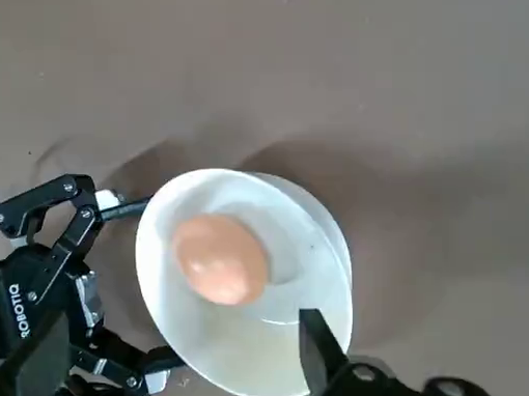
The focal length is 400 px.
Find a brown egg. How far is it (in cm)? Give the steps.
Position in the image: (220, 254)
Edge pixels: (204, 215), (240, 303)
Size in pixels = sqrt((240 - 204)^2 + (303 - 215)^2) = 95 px
Physical size ≈ 4.8 cm
Distance = focal length * physical size / size in pixels = 400 * 4.8 / 95 = 20.2 cm
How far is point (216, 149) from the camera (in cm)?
24.3
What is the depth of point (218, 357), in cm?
21.7
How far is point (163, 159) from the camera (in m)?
0.27
